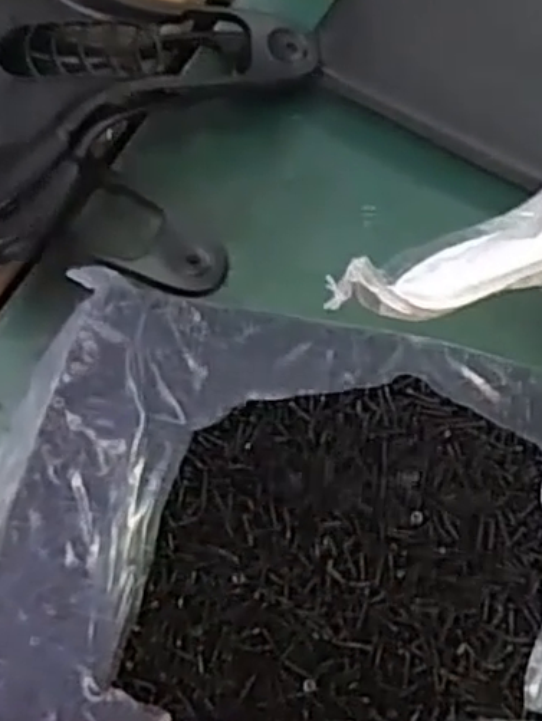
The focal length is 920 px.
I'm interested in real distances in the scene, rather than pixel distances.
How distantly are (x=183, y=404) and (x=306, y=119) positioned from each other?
179 mm

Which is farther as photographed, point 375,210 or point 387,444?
point 375,210

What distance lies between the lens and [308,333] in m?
0.424

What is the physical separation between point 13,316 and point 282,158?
0.159m

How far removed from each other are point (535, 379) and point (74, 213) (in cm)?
24.0

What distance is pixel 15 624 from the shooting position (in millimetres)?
390

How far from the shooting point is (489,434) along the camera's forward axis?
1.307 ft

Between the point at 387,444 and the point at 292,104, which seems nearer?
the point at 387,444

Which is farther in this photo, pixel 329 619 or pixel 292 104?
pixel 292 104

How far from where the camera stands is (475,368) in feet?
1.367

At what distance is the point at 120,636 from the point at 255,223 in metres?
0.208

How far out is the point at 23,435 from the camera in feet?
1.401

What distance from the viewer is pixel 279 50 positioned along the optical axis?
0.459 metres

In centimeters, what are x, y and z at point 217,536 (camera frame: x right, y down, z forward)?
(-2.2, 7.5, 39.9)

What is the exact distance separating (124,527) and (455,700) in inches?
6.01

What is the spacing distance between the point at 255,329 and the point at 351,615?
0.438 feet

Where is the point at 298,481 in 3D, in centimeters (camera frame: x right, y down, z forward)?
(1.2, 5.3, 40.5)

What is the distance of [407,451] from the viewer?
1.319ft

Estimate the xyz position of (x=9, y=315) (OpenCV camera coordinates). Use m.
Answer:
(-0.129, -0.023, 0.463)

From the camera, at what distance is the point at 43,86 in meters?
0.450

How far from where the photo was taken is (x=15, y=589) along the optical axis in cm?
39.6
